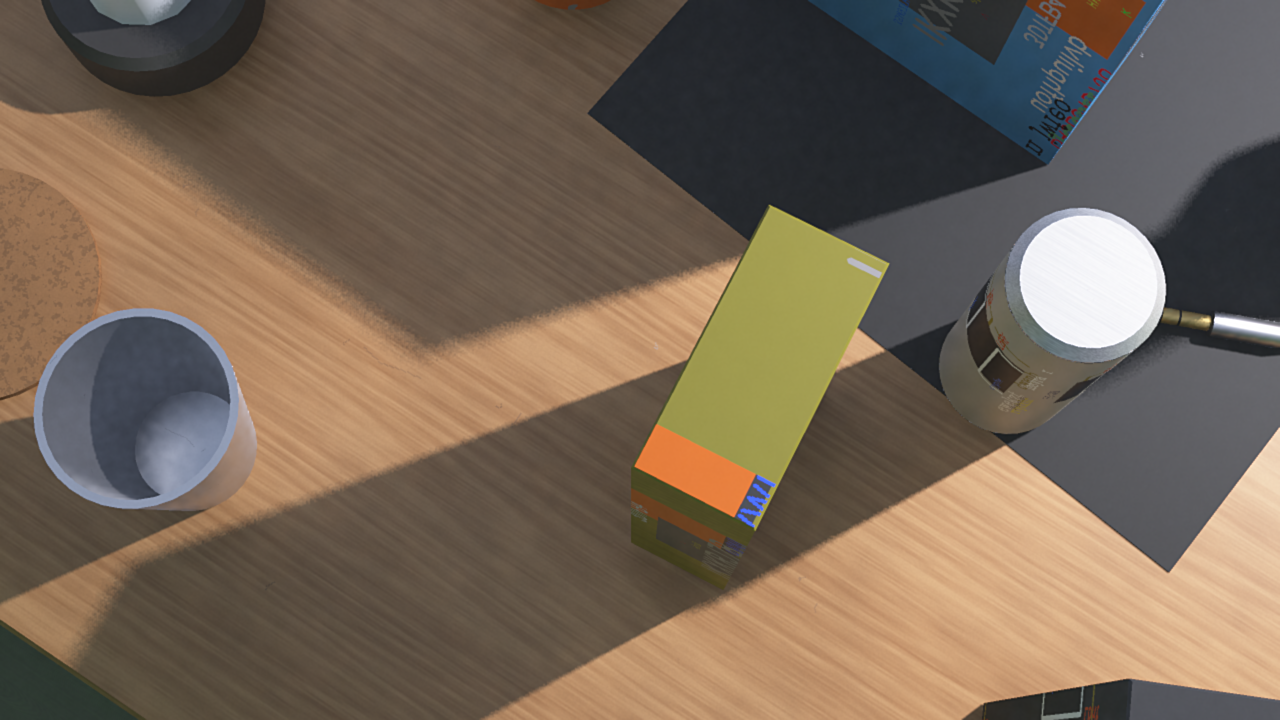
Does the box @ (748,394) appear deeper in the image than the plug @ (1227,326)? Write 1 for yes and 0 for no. 0
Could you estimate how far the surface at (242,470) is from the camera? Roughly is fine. 26 in
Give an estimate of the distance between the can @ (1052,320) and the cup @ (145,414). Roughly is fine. 14 in
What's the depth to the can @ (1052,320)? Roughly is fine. 22 in
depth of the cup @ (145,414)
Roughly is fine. 27 in
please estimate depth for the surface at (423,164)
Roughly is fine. 28 in
